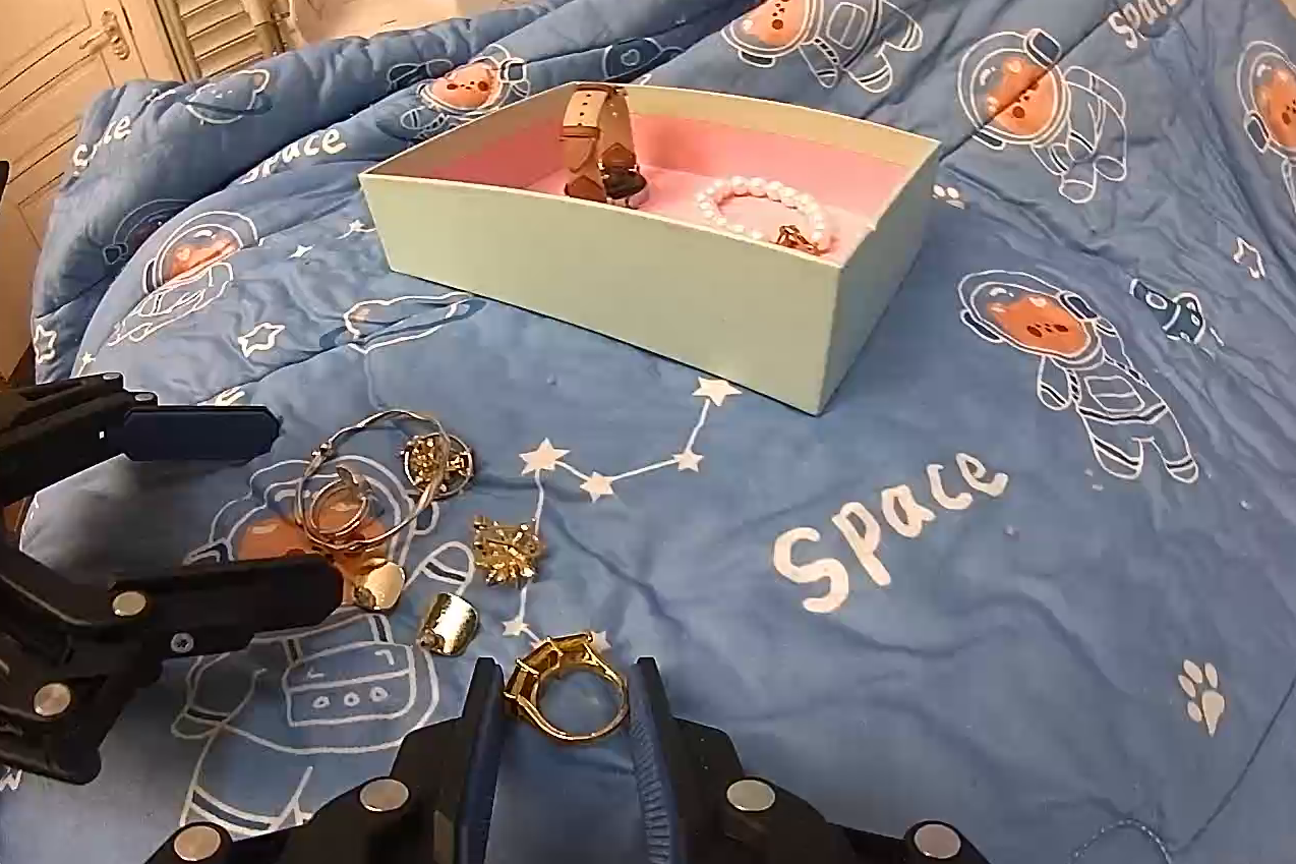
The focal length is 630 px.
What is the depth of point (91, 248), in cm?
30.1
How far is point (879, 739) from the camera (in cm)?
11.0
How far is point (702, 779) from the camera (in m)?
0.085
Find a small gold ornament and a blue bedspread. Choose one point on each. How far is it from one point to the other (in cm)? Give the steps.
Small gold ornament: at (510, 553), depth ≈ 15.2 cm
Blue bedspread: at (1052, 594), depth ≈ 11.9 cm
Difference in the image plane ≈ 13.4 cm
Depth difference = 15.2 − 11.9 = 3.3 cm
Distance = √(difference in the image plane² + depth difference²) = √(13.4² + 3.3²) = 13.8 cm
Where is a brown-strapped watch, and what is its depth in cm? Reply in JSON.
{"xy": [605, 172], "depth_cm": 26.8}
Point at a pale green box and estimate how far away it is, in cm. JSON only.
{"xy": [769, 319], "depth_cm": 15.5}
